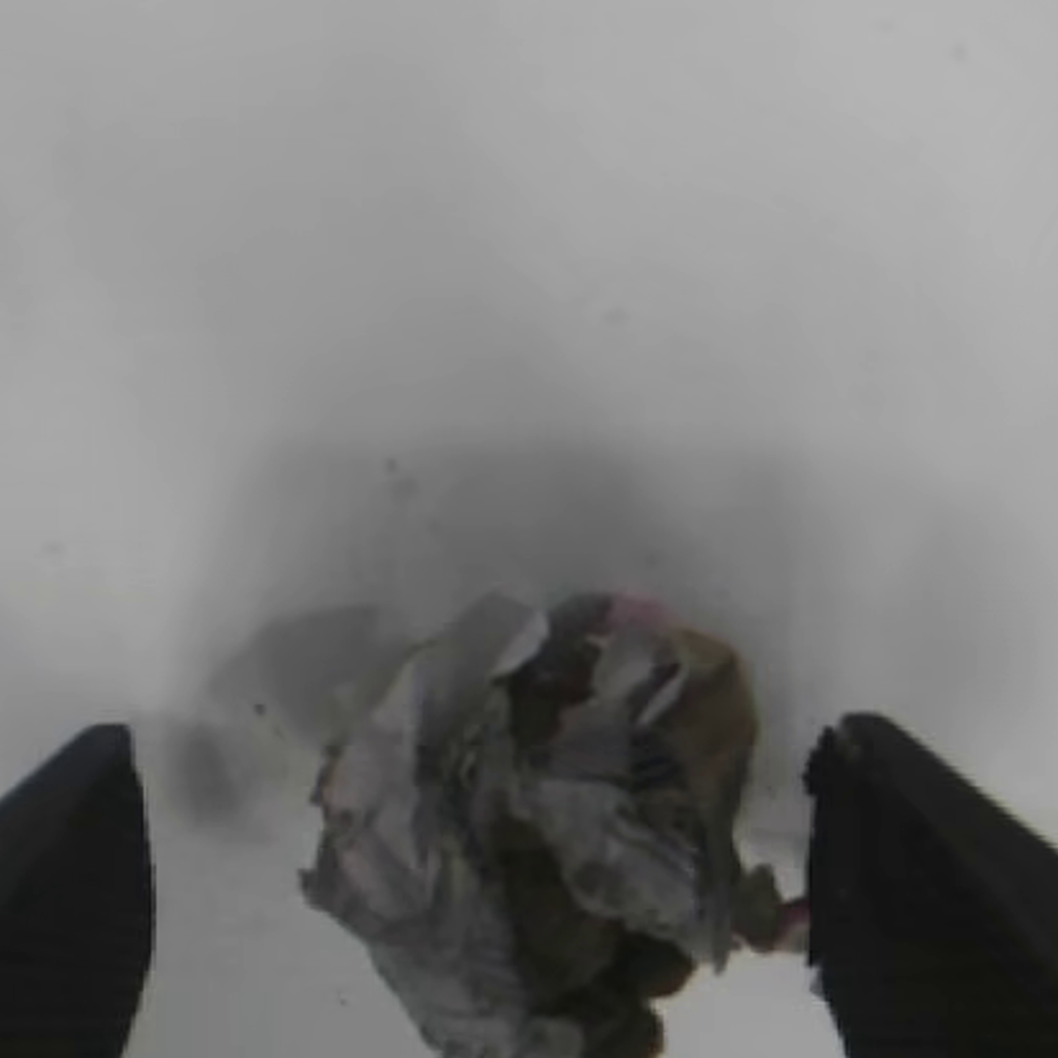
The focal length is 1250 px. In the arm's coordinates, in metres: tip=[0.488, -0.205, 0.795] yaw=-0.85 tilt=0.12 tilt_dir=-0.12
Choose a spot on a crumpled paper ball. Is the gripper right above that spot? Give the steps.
Crumpled paper ball: at (539, 862)
Going straight down, the gripper lands at: (476, 755)
Offset right in the picture ≈ 0.005 m
Offset up in the picture ≈ -0.007 m
Picture right, in the arm's axes = (cos(yaw), sin(yaw)) = (cos(-0.85), sin(-0.85)) = (0.660, -0.751)
Picture up, in the arm's axes = (-sin(yaw), cos(yaw)) = (0.751, 0.660)
Move = offset right * picture right + offset up * picture up = 0.005 * (0.660, -0.751) + (-0.007) * (0.751, 0.660) = (-0.002, -0.008) m
Goal = tip + move = (0.488, -0.205) + (-0.002, -0.008) = (0.486, -0.213) m
Length of the move = sqrt((-0.002)^2 + (-0.008)^2) = 0.008 m
Lined up (within 0.02 m)? 0.008 < 0.02, so yes
